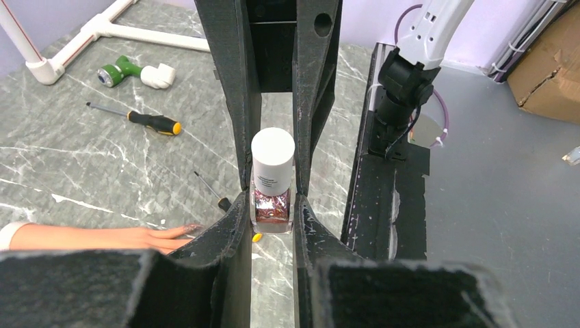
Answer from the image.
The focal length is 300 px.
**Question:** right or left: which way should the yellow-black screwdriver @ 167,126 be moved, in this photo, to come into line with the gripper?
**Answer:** right

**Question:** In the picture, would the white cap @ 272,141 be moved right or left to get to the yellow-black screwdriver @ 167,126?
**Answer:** left

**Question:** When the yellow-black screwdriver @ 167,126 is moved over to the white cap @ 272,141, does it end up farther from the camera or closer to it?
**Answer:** closer

